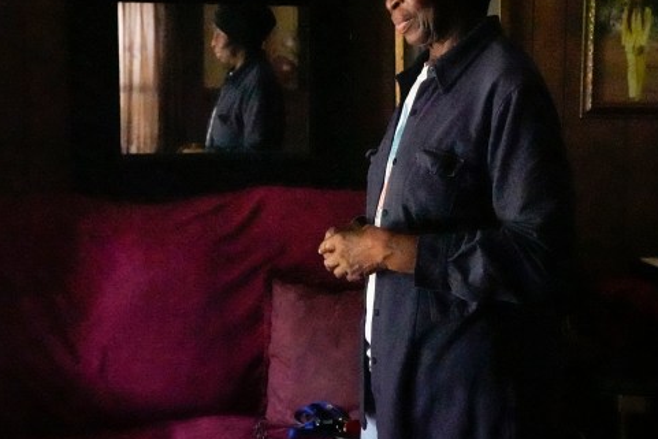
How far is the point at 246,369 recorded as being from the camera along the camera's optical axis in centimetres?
237

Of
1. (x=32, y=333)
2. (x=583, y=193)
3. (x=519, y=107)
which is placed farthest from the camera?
(x=583, y=193)

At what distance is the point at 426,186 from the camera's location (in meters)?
1.45

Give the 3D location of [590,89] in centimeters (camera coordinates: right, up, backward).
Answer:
(75, 37, -281)

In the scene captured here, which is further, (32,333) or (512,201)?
(32,333)

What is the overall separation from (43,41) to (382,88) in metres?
0.88

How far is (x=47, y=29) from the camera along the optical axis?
2.48m

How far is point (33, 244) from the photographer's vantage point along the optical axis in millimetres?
2320

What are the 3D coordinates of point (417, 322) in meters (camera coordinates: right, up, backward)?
(0.13, -0.15, -1.45)

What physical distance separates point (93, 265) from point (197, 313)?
0.86ft

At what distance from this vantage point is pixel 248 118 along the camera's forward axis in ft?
8.51

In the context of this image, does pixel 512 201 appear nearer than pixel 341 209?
Yes

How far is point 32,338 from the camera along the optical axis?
7.47 feet

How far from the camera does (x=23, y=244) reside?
232 centimetres

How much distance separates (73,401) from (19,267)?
325 mm

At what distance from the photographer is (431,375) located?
1.43 metres

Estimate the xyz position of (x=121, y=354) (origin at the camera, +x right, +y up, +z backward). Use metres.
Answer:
(-0.47, -0.31, -2.30)

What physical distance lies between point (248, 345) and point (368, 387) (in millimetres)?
828

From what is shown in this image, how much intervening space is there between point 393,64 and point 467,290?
143cm

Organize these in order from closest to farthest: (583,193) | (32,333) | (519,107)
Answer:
(519,107) → (32,333) → (583,193)

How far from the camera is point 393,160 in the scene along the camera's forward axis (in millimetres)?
1561

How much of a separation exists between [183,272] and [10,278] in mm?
382

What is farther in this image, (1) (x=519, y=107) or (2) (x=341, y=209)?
(2) (x=341, y=209)
